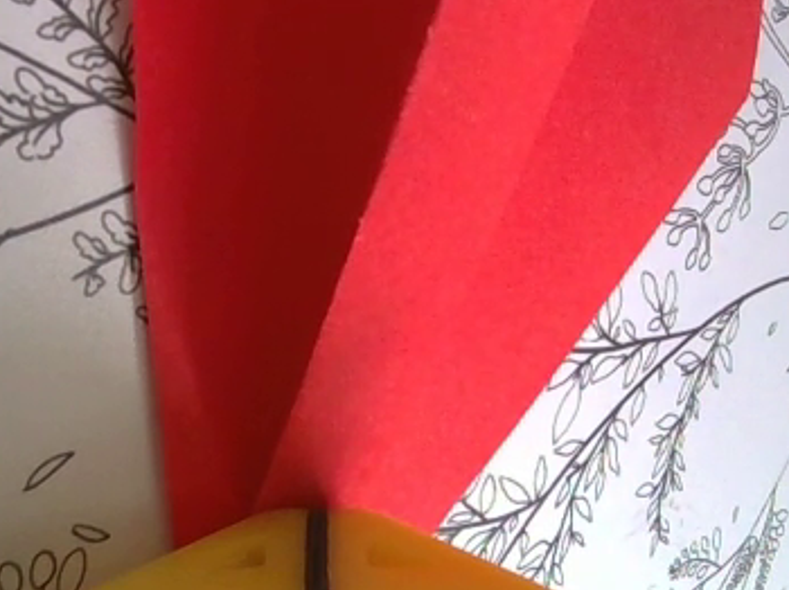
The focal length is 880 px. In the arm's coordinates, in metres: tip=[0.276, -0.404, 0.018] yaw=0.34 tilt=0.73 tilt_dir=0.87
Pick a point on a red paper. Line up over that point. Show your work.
Red paper: at (433, 95)
Going straight down, the gripper lands at: (298, 542)
Offset right in the picture ≈ 0.003 m
Offset up in the picture ≈ 0.048 m
Picture right, in the arm's axes = (cos(yaw), sin(yaw)) = (cos(0.34), sin(0.34)) = (0.943, 0.333)
Picture up, in the arm's axes = (-sin(yaw), cos(yaw)) = (-0.333, 0.943)
Move = offset right · picture right + offset up · picture up = 0.003 · (0.943, 0.333) + 0.048 · (-0.333, 0.943) = (-0.013, 0.046) m
Target = tip + move = (0.276, -0.404) + (-0.013, 0.046) = (0.263, -0.358) m
Distance to move = √((-0.013)² + 0.046²) = 0.048 m
Already lined up (within 0.02 m)? 0.048 ≥ 0.02, so no
